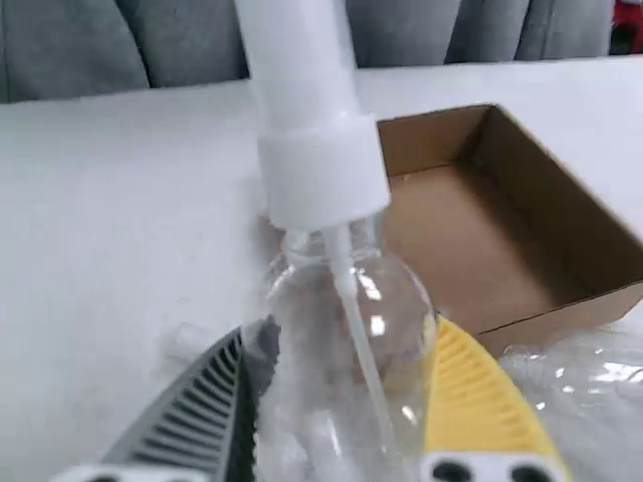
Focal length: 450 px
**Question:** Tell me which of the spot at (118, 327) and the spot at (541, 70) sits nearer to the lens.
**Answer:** The spot at (118, 327).

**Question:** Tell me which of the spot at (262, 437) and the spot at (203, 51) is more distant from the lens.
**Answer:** The spot at (203, 51).

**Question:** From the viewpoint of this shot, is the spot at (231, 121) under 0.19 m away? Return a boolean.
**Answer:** False

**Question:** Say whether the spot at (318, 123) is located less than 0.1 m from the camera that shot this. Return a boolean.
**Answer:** True

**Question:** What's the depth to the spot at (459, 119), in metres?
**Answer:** Around 0.313 m.

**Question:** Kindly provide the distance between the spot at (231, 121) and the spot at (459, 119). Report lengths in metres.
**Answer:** Around 0.174 m.

